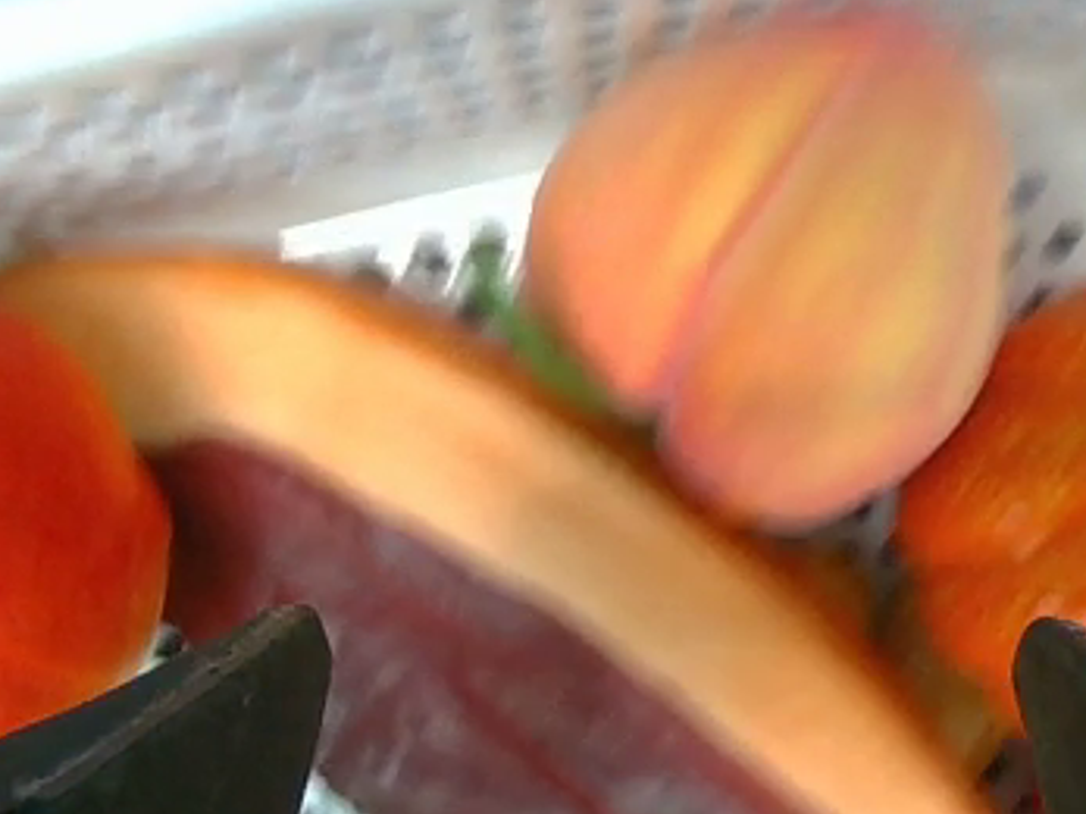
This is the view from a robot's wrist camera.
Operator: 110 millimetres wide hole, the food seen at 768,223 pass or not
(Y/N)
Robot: Y
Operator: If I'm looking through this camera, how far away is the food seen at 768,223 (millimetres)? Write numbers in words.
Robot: One hundred sixty-three millimetres
